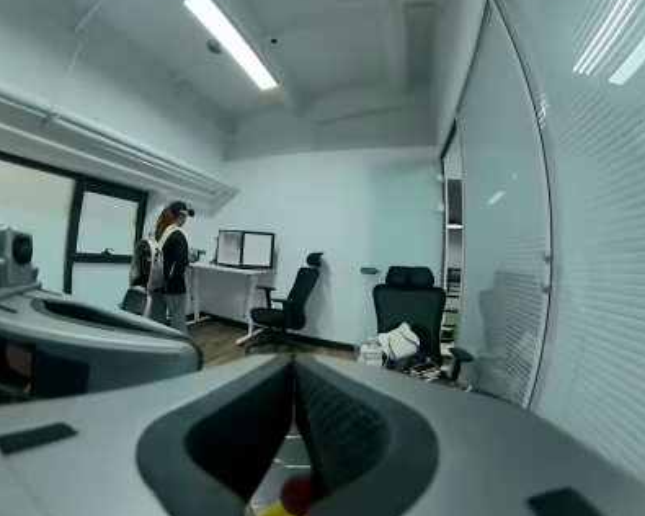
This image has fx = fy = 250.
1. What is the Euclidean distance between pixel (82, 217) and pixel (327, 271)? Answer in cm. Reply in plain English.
The 3D distance between pixel (82, 217) and pixel (327, 271) comes to 290cm.
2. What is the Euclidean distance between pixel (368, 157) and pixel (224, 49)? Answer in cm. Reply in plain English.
The 3D distance between pixel (368, 157) and pixel (224, 49) comes to 200cm.
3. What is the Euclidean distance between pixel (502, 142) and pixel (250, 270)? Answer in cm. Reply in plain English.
The 3D distance between pixel (502, 142) and pixel (250, 270) comes to 268cm.
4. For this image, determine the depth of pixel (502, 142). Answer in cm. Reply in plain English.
From the viewpoint of this photo, pixel (502, 142) is 99cm away.
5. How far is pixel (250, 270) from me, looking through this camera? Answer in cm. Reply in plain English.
In camera coordinates, pixel (250, 270) has a depth of 290cm.
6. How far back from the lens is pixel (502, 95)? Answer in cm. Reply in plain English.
From the viewpoint of this photo, pixel (502, 95) is 89cm away.
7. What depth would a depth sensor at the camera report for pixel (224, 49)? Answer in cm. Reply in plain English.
The photo places pixel (224, 49) at a depth of 173cm.
